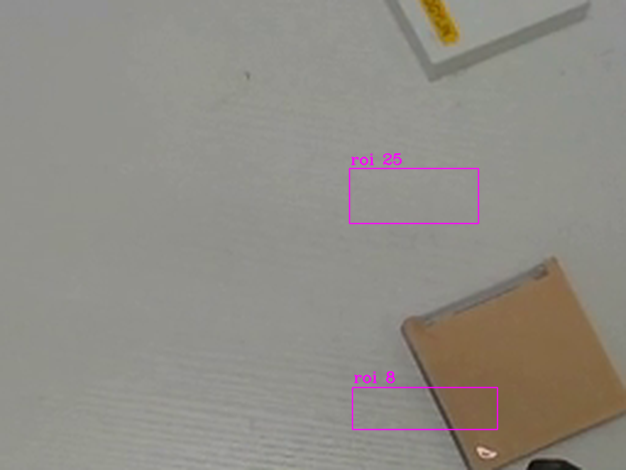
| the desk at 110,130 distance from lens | 41.6 centimeters. |
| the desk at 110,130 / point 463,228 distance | 15.5 centimeters. |
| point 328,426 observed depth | 36.7 centimeters. |
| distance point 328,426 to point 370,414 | 1.7 centimeters. |
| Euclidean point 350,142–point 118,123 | 10.0 centimeters. |
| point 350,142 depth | 41.3 centimeters. |
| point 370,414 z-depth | 36.9 centimeters. |
